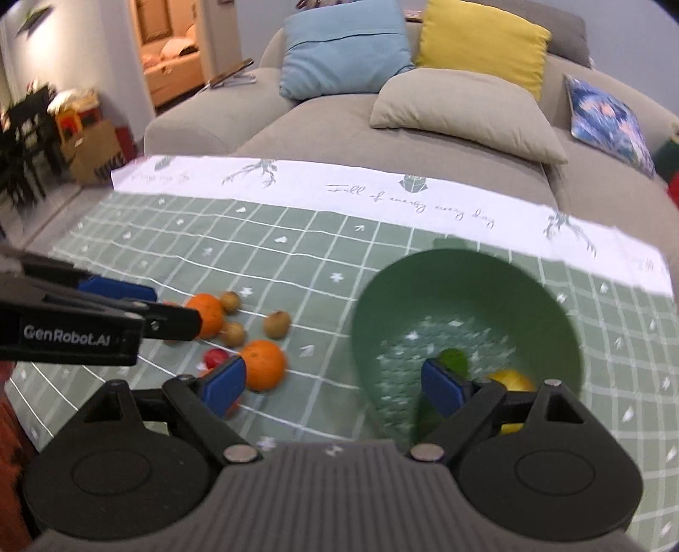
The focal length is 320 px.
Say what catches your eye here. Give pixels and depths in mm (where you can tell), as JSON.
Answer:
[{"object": "small red fruit", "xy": [214, 357]}, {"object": "green cucumber", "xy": [454, 361]}, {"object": "green checked tablecloth", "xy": [297, 238], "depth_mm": 424}, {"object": "beige sofa", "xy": [323, 128], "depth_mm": 680}, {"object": "yellow fruit", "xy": [512, 380]}, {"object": "green colander bowl", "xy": [425, 285], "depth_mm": 296}]

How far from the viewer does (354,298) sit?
1.148 ft

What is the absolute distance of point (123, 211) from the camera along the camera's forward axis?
51.7 centimetres

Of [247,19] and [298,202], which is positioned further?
[247,19]

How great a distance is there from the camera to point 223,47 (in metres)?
2.06

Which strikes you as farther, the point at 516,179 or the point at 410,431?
the point at 516,179

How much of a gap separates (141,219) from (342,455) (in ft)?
1.90

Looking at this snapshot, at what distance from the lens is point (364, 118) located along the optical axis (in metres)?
0.70

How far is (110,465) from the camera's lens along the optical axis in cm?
4.3

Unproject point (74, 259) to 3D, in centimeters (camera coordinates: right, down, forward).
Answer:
(-47.3, -4.9, 43.2)

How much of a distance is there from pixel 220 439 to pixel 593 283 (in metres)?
0.49

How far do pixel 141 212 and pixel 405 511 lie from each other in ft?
2.03

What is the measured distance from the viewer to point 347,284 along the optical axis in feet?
1.19

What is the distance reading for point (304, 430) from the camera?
255mm

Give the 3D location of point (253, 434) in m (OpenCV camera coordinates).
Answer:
(-0.072, 0.131, 0.254)

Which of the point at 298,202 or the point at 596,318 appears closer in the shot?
the point at 596,318

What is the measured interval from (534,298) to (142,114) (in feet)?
8.16

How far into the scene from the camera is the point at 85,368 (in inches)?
11.36
